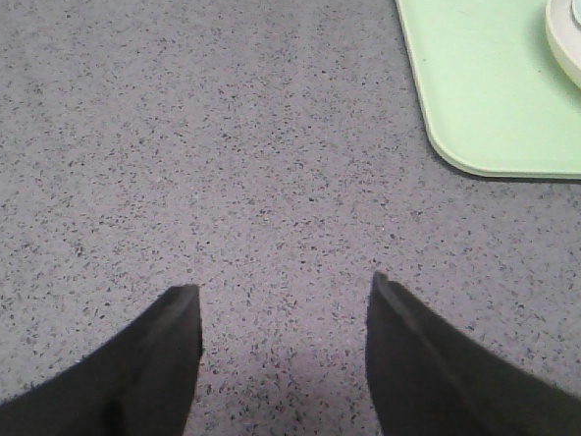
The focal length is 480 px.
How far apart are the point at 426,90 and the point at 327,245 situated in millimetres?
142

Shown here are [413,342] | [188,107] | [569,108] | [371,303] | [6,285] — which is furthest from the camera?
[569,108]

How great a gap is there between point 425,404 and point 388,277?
183mm

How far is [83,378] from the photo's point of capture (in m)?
0.075

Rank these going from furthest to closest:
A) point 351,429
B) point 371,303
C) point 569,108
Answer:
point 569,108
point 351,429
point 371,303

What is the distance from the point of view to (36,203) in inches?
10.94

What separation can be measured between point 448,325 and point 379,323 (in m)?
0.020

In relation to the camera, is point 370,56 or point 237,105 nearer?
point 237,105

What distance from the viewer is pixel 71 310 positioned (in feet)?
0.808

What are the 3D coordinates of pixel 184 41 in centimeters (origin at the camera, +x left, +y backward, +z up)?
(8.1, -36.5, 13.5)

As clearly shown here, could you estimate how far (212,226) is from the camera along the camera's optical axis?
27.9 centimetres

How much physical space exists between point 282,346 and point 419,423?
16.1 centimetres

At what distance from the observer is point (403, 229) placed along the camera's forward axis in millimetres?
289

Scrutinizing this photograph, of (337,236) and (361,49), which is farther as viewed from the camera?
(361,49)

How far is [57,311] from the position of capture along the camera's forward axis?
0.805 feet

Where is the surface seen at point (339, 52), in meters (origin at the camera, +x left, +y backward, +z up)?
(-0.038, -0.372, 0.129)

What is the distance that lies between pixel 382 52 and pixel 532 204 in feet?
0.527

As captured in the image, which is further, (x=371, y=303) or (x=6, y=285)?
(x=6, y=285)

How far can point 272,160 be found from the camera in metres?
0.308

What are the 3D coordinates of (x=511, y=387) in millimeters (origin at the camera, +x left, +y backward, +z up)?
(-33, -74, -25)

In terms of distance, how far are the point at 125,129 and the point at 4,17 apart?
6.10 inches

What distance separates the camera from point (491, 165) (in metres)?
0.307

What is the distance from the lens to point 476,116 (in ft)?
1.127
